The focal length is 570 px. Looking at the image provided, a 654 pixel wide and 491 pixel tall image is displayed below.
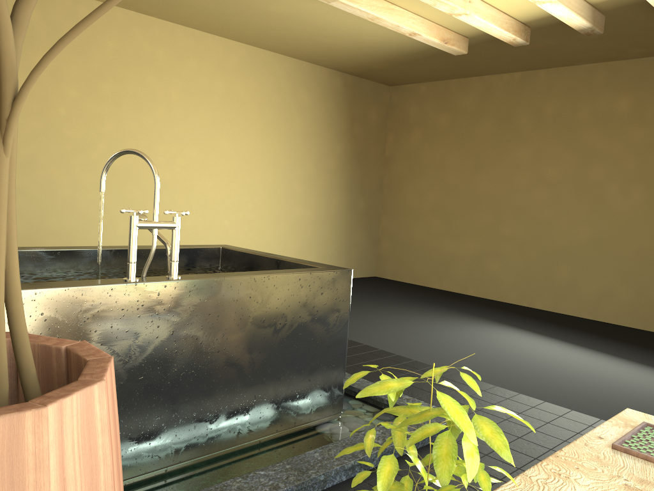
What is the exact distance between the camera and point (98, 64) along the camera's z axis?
5.07 metres

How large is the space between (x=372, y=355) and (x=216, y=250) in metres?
1.40

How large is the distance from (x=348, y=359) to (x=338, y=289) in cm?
133

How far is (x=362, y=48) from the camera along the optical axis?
5957mm

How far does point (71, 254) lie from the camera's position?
2.73 m

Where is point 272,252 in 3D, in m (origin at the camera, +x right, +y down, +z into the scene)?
(-0.64, 0.18, 6.69)

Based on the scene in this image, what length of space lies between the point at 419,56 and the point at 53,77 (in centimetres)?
363

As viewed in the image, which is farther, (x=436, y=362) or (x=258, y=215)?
(x=258, y=215)

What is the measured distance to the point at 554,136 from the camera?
6207mm

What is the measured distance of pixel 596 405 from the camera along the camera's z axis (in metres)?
3.27

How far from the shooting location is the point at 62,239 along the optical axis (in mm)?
5003

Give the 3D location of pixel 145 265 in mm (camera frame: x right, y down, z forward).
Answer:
(-652, 104, 2041)

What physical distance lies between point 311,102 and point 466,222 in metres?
2.40

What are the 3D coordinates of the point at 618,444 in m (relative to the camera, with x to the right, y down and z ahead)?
(0.88, 0.62, 1.70)

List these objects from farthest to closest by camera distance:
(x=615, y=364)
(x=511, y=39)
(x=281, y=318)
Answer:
(x=511, y=39) > (x=615, y=364) > (x=281, y=318)

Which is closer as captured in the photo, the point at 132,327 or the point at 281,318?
the point at 132,327

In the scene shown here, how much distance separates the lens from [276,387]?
2434 millimetres

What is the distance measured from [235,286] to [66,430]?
1.95 metres

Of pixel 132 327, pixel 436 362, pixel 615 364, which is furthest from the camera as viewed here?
pixel 615 364

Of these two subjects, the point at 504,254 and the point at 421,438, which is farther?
the point at 504,254

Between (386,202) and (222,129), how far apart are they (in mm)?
2775

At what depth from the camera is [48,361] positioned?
0.40 m

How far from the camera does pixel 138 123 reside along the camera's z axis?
5382 millimetres
